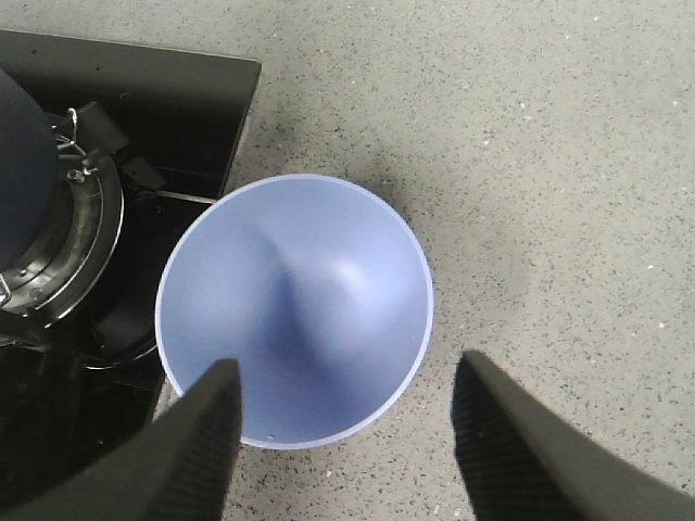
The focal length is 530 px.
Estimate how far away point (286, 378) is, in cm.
32.4
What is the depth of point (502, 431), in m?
0.088
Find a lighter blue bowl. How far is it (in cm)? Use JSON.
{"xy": [300, 279], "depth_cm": 35.2}
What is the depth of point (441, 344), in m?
0.340
